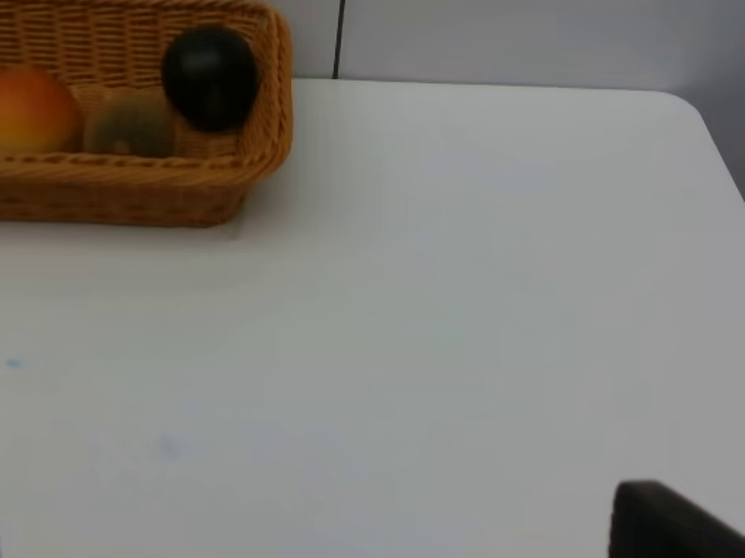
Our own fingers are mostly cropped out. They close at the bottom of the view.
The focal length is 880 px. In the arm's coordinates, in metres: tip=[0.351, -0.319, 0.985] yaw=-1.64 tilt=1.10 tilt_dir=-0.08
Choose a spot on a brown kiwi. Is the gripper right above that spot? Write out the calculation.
Brown kiwi: pixel (132, 123)
Where the gripper would land: below the image
Offset right in the image: about -0.075 m
Offset up in the image: about 0.336 m
Image right, in the arm's axes = (cos(yaw), sin(yaw)) = (cos(-1.64), sin(-1.64)) = (-0.069, -0.998)
Image up, in the arm's axes = (-sin(yaw), cos(yaw)) = (0.998, -0.069)
Move = offset right * image right + offset up * image up = -0.075 * (-0.069, -0.998) + 0.336 * (0.998, -0.069) = (0.341, 0.052) m
Target = tip + move = (0.351, -0.319) + (0.341, 0.052) = (0.692, -0.267) m
Length of the move = sqrt(0.341^2 + 0.052^2) = 0.345 m
Lined up (within 0.02 m)? 0.345 >= 0.02, so no
